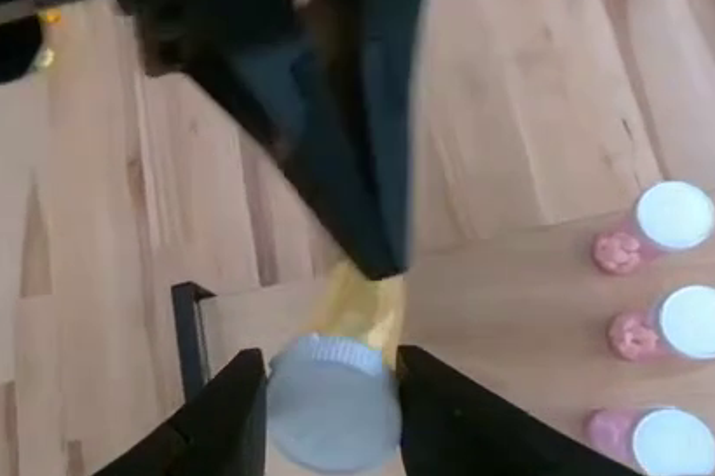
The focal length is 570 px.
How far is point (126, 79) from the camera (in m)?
0.518
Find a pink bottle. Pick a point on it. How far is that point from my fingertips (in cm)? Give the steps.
Where the fingertips would meet: at (336, 369), depth ~ 10.9 cm
Pink bottle: at (667, 224), depth ~ 21.0 cm
Ahead = object depth - fingertip depth = 21.0 - 10.9 = 10.1 cm
Right of the fingertips ~ 13.4 cm
Down from the fingertips ~ -3.7 cm
Straight-line distance = sqrt(ahead**2 + right**2 + down**2) = sqrt(10.1**2 + 13.4**2 + (-3.7)**2) = 17.2 cm
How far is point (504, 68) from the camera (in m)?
0.452
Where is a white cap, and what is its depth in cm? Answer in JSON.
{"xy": [333, 414], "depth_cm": 9.7}
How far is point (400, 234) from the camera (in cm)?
13.4
